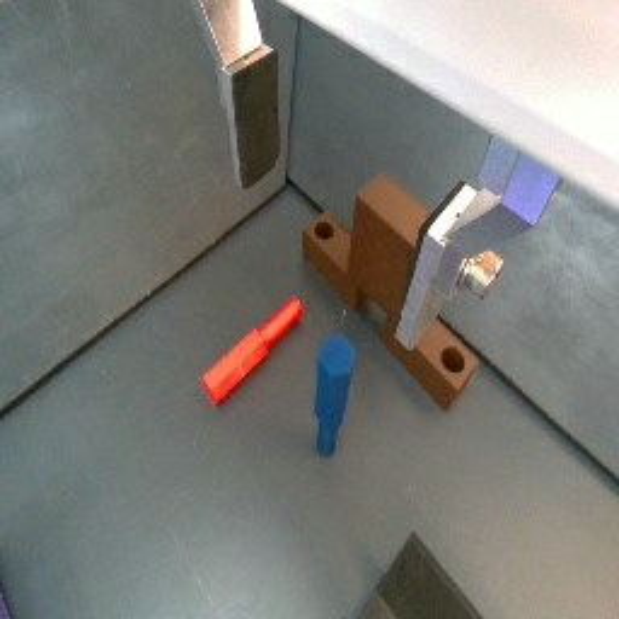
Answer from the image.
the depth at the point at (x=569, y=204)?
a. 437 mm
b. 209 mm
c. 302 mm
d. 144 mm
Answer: c
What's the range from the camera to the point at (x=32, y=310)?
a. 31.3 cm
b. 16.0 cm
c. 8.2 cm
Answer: a
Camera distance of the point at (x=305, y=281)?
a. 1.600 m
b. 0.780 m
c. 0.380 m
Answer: c
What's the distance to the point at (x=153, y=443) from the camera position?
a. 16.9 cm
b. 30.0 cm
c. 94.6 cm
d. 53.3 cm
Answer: b
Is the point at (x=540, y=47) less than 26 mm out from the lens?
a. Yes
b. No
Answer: b
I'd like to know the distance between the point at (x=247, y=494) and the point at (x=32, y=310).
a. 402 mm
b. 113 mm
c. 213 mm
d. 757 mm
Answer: c
